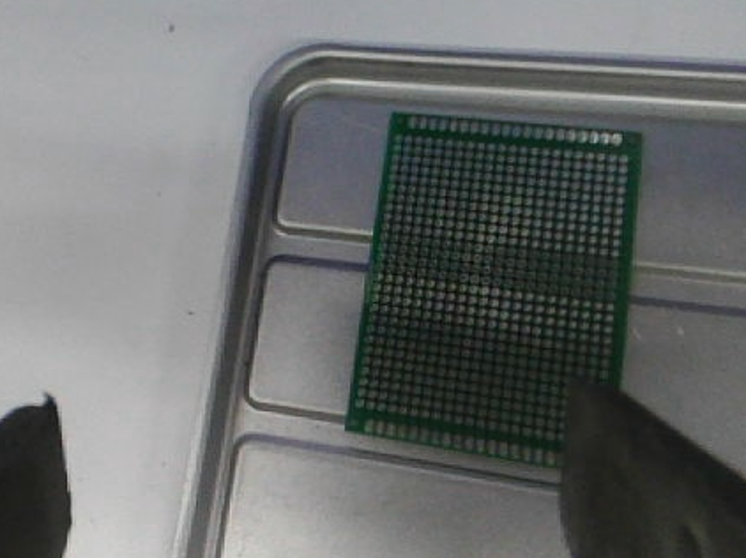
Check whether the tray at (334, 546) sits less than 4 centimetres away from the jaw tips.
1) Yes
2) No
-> 2
